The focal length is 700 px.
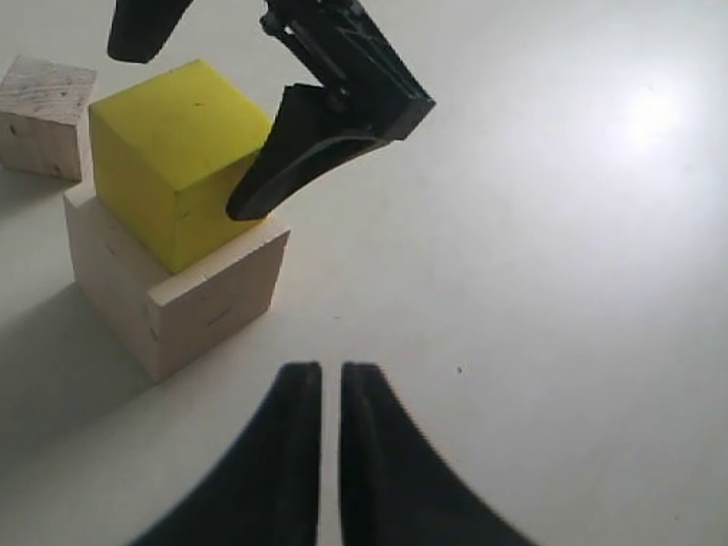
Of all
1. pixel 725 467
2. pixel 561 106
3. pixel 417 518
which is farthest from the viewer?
pixel 561 106

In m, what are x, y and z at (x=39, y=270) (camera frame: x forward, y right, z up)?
(0.395, -0.184, 0.002)

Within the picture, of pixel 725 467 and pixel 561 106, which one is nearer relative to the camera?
pixel 725 467

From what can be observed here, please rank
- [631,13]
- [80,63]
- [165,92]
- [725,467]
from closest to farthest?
[165,92], [725,467], [80,63], [631,13]

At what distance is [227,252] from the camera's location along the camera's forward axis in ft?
1.10

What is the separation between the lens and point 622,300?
48.9 cm

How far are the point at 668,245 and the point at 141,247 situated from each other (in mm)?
386

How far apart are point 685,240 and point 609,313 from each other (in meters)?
0.11

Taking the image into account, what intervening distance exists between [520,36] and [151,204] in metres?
0.46

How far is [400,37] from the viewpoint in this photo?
60.2 cm

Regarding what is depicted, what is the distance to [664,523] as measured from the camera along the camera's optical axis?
0.40m

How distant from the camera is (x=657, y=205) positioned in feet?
1.81

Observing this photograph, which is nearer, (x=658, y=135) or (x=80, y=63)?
(x=80, y=63)

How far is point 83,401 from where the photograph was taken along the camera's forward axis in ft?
1.18

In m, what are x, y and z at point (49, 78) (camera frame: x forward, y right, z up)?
(0.412, -0.189, 0.117)

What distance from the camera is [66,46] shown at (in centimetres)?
50.0

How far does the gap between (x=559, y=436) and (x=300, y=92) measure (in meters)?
0.26

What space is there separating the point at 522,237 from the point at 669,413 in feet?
0.47

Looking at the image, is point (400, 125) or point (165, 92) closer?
point (400, 125)

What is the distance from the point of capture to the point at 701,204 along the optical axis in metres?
0.57

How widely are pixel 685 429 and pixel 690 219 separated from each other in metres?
0.18

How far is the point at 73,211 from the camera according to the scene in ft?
1.09

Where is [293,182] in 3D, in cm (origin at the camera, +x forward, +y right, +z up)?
(30.0, -3.0, 3.9)
